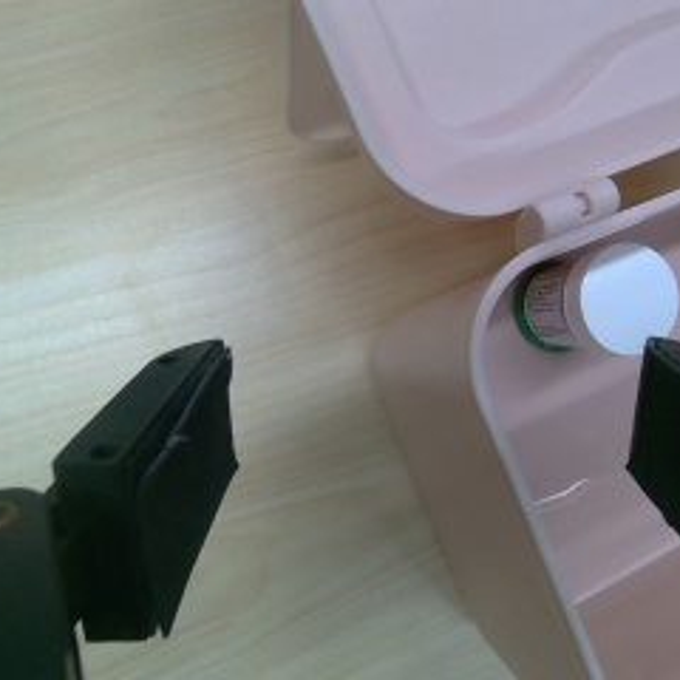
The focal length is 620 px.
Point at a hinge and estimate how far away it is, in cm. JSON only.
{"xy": [568, 211], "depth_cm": 12.7}
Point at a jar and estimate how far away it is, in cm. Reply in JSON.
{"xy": [602, 301], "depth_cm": 21.2}
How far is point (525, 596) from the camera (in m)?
0.156
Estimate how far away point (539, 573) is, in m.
0.136
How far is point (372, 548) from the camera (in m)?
0.250
